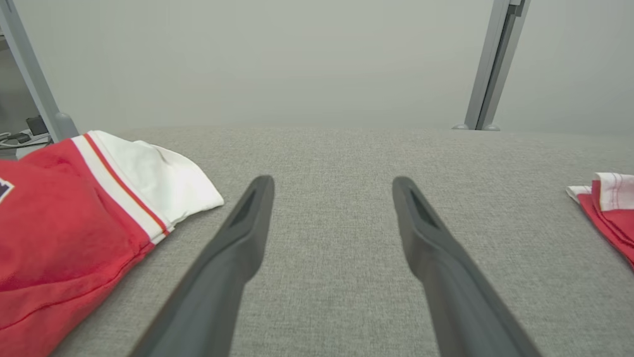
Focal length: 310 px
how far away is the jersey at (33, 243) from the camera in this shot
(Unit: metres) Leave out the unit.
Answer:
0.171
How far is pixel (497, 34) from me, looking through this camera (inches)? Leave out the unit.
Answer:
22.0
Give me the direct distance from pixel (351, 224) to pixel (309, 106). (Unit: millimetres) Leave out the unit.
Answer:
494
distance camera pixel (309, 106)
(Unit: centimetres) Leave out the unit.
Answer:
68.9
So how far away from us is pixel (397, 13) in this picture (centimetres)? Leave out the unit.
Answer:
55.7
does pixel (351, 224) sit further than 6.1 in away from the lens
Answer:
Yep
